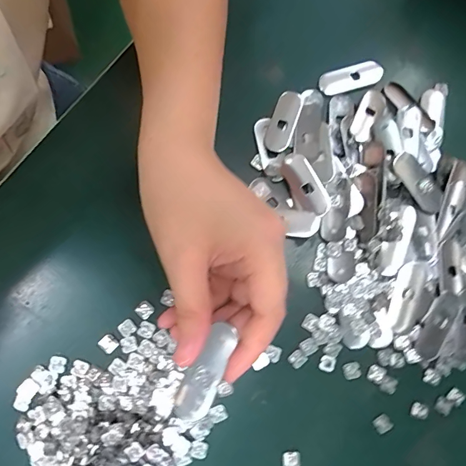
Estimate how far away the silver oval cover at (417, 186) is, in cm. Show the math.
Edge pixels: (397, 155), (438, 211)
Physical size ~ 5.1 cm
Size in pixels = sqrt((438 - 397)**2 + (211 - 155)**2) = 69 px
Focal length ~ 400 px
Depth = focal length * physical size / size in pixels = 400 * 5.1 / 69 = 29.6 cm
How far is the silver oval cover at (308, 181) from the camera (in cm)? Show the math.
Edge pixels: (286, 156), (322, 216)
Physical size ~ 5.1 cm
Size in pixels = sqrt((322 - 286)**2 + (216 - 156)**2) = 70 px
Depth = focal length * physical size / size in pixels = 400 * 5.1 / 70 = 29.1 cm
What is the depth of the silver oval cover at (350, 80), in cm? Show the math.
Edge pixels: (318, 87), (383, 69)
Physical size ~ 5.3 cm
Size in pixels = sqrt((383 - 318)**2 + (87 - 69)**2) = 67 px
Depth = focal length * physical size / size in pixels = 400 * 5.3 / 67 = 31.6 cm
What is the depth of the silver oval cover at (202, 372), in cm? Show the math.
Edge pixels: (226, 323), (185, 421)
Physical size ~ 5.5 cm
Size in pixels = sqrt((226 - 185)**2 + (421 - 323)**2) = 106 px
Depth = focal length * physical size / size in pixels = 400 * 5.5 / 106 = 20.8 cm
